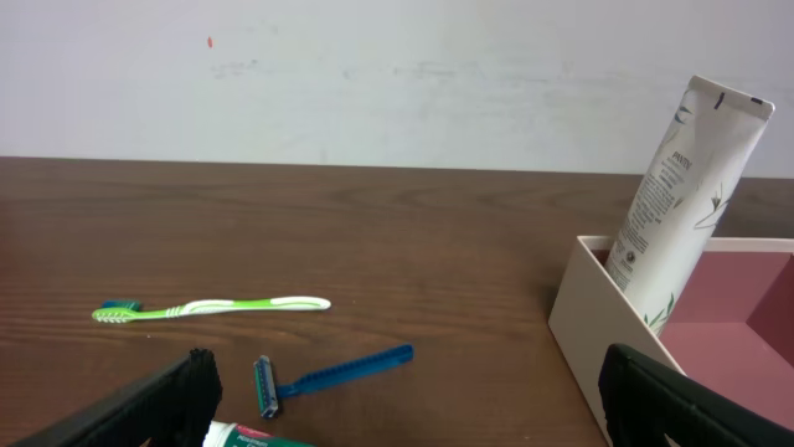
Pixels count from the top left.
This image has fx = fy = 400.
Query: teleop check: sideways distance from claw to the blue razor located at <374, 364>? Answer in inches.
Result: left: 0.8 inches
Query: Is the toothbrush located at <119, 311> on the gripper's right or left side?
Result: left
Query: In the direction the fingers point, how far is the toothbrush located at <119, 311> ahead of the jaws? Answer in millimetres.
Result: roughly 193 millimetres
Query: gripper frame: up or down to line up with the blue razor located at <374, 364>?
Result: down
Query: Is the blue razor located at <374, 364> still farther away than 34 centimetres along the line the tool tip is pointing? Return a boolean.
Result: false
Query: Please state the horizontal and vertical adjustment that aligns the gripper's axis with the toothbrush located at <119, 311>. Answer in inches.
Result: left: 9.1 inches, down: 5.4 inches
